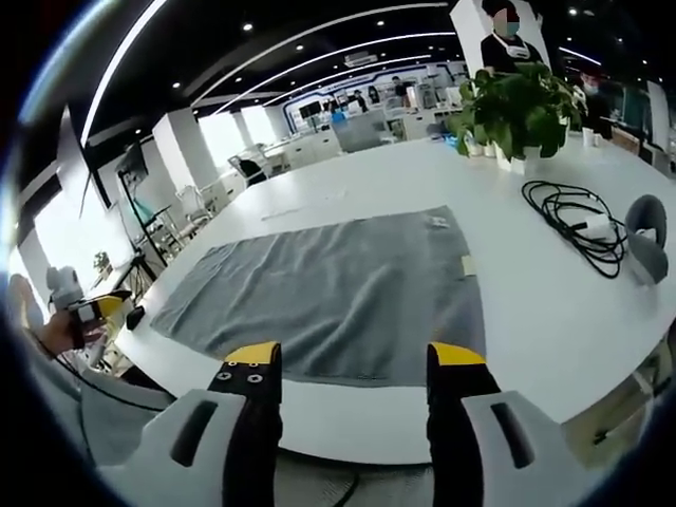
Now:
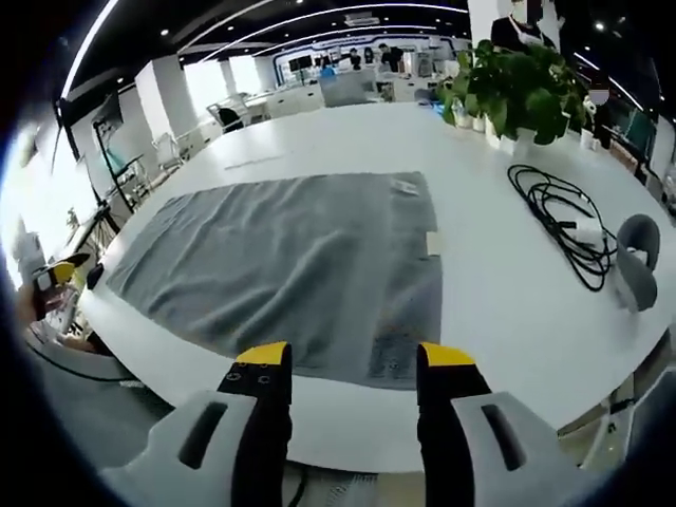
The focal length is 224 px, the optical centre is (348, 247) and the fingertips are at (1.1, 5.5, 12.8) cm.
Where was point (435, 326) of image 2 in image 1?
[479, 336]
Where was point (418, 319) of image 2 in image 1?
[463, 331]
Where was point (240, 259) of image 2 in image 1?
[294, 298]
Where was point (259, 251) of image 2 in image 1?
[315, 290]
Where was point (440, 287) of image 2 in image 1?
[480, 302]
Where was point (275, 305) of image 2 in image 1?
[342, 333]
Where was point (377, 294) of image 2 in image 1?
[426, 314]
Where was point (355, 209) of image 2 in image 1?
[397, 245]
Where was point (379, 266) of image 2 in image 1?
[424, 291]
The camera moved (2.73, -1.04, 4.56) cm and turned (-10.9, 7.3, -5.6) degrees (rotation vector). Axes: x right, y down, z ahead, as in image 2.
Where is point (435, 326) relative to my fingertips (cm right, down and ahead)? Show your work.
In image 1: (479, 336)
Lens distortion: too large to triangulate
Depth by eye ~ 18.7 cm
Right of the camera ~ 8.1 cm
Down from the camera ~ 7.3 cm
From the fingertips = (right, down, depth) - fingertips = (8.1, 7.3, 18.7) - (1.1, 5.5, 12.8) = (7.0, 1.8, 5.9) cm
Between the fingers? no
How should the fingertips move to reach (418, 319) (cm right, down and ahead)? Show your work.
In image 1: (463, 331)
Lens distortion: too large to triangulate
Depth by eye ~ 19.5 cm
Right of the camera ~ 6.6 cm
Down from the camera ~ 6.7 cm
From the fingertips = (right, down, depth) - fingertips = (6.6, 6.7, 19.5) - (1.1, 5.5, 12.8) = (5.5, 1.2, 6.7) cm
Between the fingers? no
